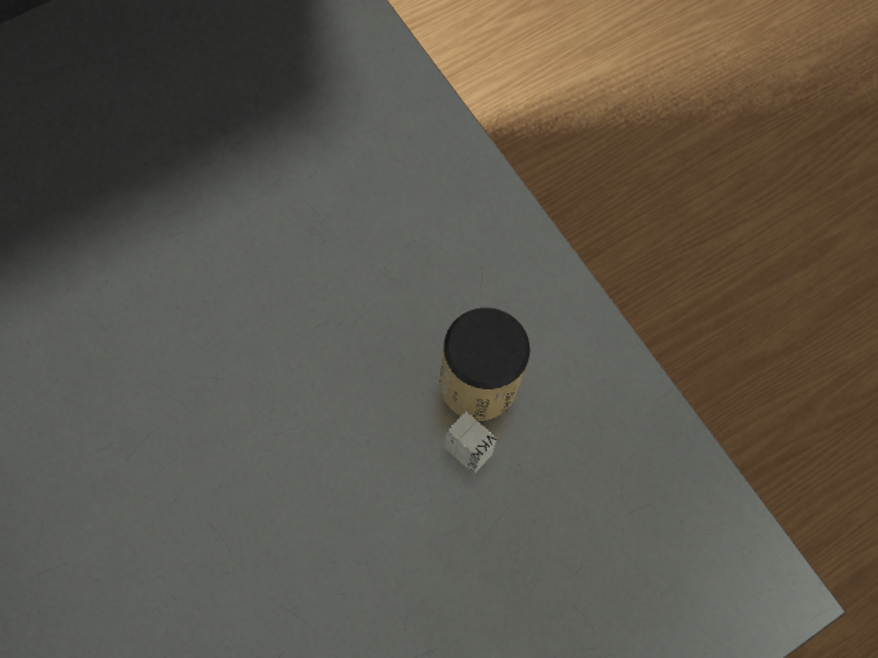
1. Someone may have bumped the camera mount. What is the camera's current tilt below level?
69°
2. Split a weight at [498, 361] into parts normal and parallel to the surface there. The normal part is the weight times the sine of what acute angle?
90°
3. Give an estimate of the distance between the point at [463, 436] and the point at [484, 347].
0.083 m
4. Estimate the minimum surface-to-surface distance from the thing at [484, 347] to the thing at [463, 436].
0.010 m
